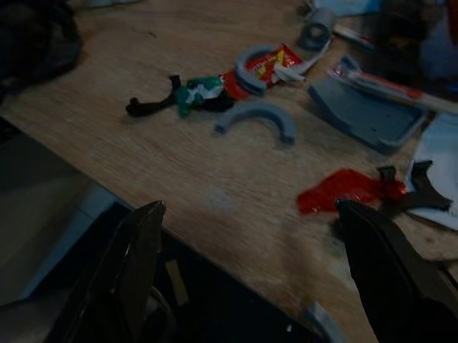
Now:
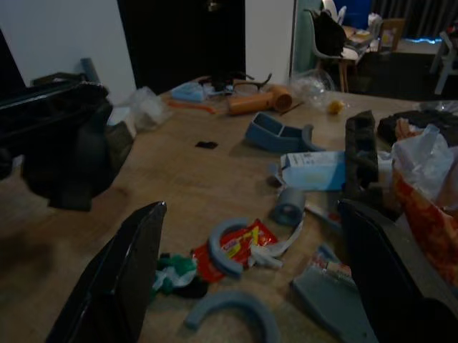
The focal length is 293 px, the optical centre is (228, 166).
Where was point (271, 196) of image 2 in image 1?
[300, 24]
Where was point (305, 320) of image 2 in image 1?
[321, 122]
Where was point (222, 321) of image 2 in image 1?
[247, 126]
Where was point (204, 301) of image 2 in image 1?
[231, 111]
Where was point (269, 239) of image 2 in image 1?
[294, 62]
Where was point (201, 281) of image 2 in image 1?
[228, 97]
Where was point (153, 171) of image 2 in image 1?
[179, 13]
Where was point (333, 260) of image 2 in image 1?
[355, 70]
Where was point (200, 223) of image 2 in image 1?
[227, 54]
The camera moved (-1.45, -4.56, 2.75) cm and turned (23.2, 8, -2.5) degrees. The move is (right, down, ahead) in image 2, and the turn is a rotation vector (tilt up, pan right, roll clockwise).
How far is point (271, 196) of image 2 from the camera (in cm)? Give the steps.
Match in image 1: (300, 24)
Lens distortion: small
Without the rotation = (300, 24) rotated by (-23.2, -8, 2.5) degrees = (255, 156)
Shift in y = 156 - 196 = -40 px
Pixels from centre = 156 - 166 = -10 px
Depth = (focal length × move down - pixels from centre × move ahead) / shift = (293 × (-4.56) - (-10) × 2.75) / (-40) = (-1336.08 - (-27.5)) / (-40) = -1308.58 / (-40) = 32.7 cm
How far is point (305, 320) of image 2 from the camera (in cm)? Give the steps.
Match in image 1: (321, 122)
Lens distortion: small
Without the rotation = (321, 122) rotated by (-23.2, -8, 2.5) degrees = (278, 246)
Shift in y = 246 - 320 = -74 px
Pixels from centre = 246 - 166 = 80 px
Depth = (focal length × move down - pixels from centre × move ahead) / shift = (293 × (-4.56) - 80 × 2.75) / (-74) = (-1336.08 - 220) / (-74) = -1556.08 / (-74) = 21.0 cm
